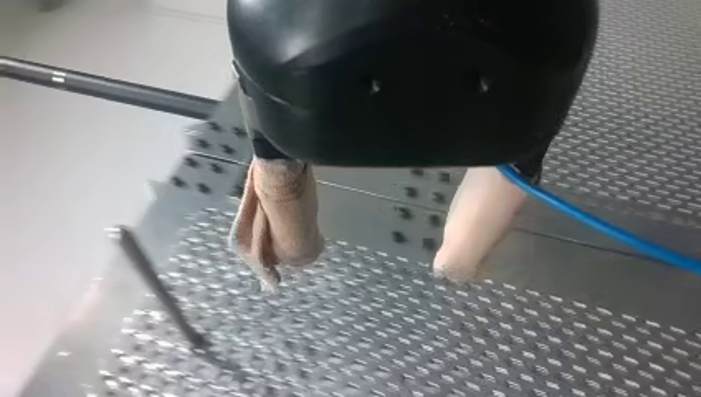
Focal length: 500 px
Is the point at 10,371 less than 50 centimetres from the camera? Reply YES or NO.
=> NO
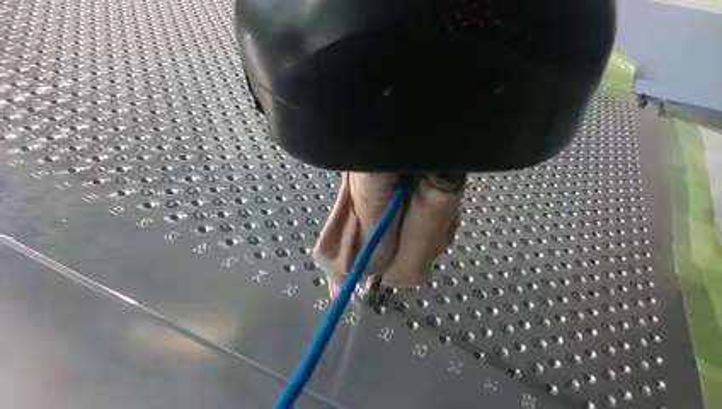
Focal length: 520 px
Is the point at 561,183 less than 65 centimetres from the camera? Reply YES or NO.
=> YES
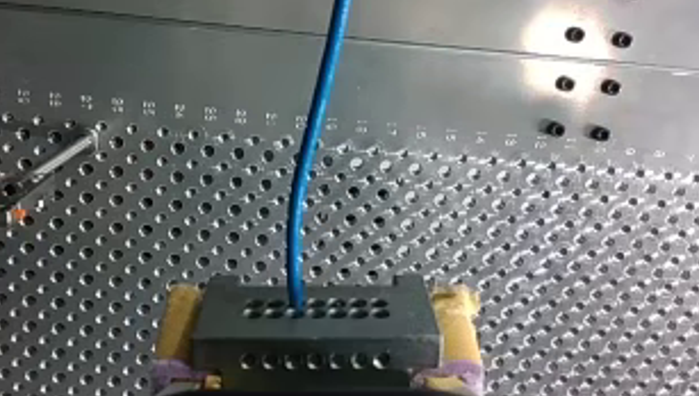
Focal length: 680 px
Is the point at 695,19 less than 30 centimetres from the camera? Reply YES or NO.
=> NO
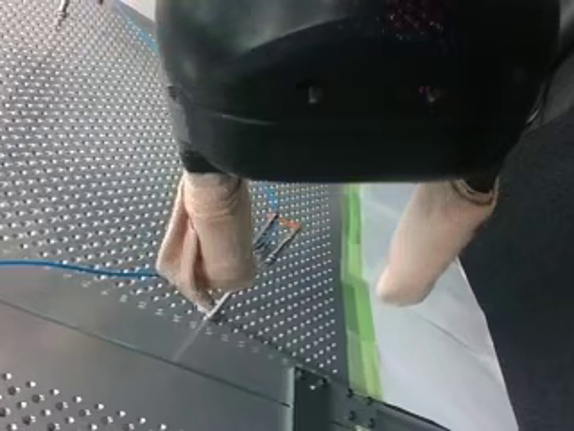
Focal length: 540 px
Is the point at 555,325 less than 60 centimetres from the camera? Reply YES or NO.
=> NO
